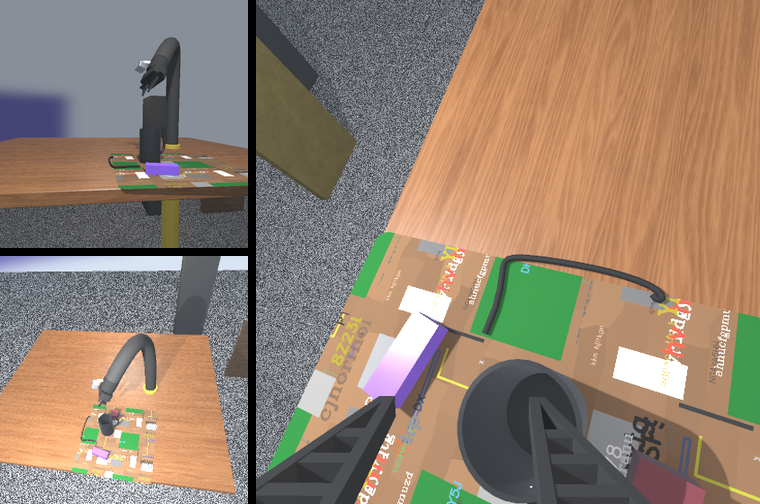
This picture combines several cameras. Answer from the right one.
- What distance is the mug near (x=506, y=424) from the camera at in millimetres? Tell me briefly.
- Along the camera's viewing axis, the mug near (x=506, y=424) is 280 mm out.
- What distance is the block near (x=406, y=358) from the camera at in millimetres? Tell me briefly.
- Along the camera's viewing axis, the block near (x=406, y=358) is 306 mm out.
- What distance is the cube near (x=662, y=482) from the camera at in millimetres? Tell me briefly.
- Along the camera's viewing axis, the cube near (x=662, y=482) is 216 mm out.
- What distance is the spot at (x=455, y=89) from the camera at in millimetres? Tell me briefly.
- Along the camera's viewing axis, the spot at (x=455, y=89) is 459 mm out.
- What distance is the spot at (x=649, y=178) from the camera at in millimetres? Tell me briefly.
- Along the camera's viewing axis, the spot at (x=649, y=178) is 341 mm out.
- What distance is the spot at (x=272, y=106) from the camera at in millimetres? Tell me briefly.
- Along the camera's viewing axis, the spot at (x=272, y=106) is 1386 mm out.
